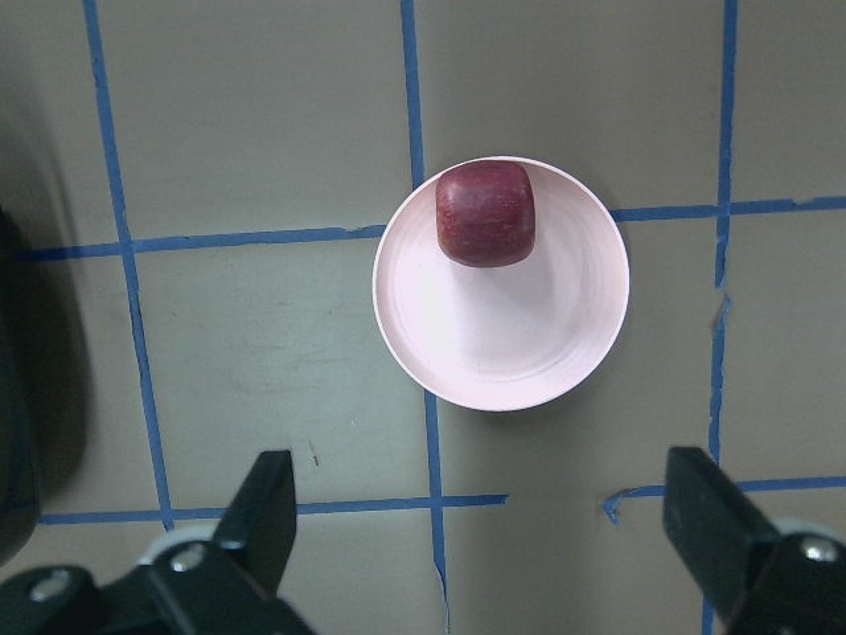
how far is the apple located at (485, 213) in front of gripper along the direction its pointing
26.6 cm
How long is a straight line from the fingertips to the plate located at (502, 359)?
34.9 cm
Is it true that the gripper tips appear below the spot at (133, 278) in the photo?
yes
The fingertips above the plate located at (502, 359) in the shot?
no
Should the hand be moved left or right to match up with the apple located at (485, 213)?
right
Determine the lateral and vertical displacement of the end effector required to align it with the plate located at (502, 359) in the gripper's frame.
3.7 cm right and 6.8 cm down
